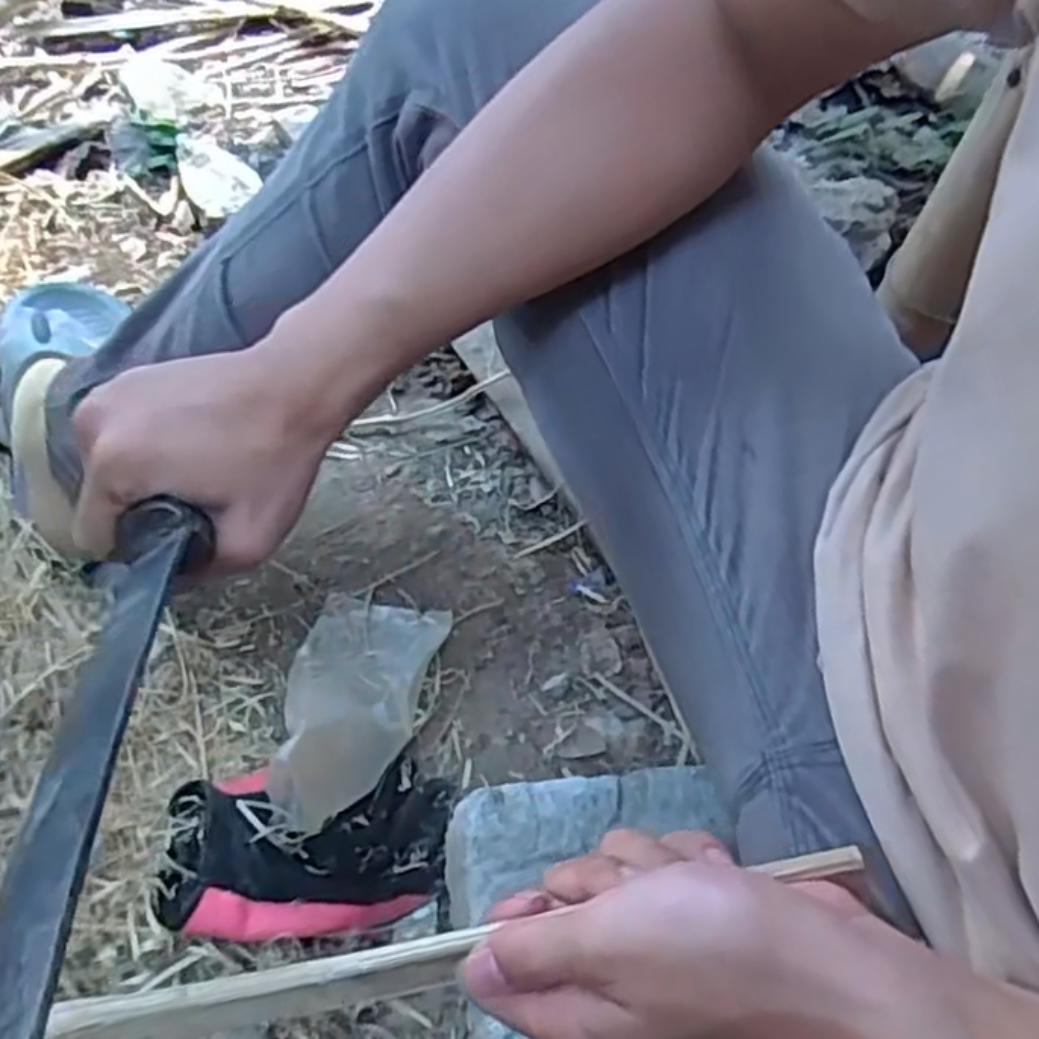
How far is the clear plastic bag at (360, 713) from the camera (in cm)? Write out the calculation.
Edges: (390, 605), (306, 833)
Actual size ≈ 15.0 cm
Size in the image = sqrt((390 - 306)^2 + (833 - 605)^2) = 243 px
Focal length ≈ 950 px
Depth = focal length * actual size / size in the image = 950 * 15.0 / 243 = 58.6 cm
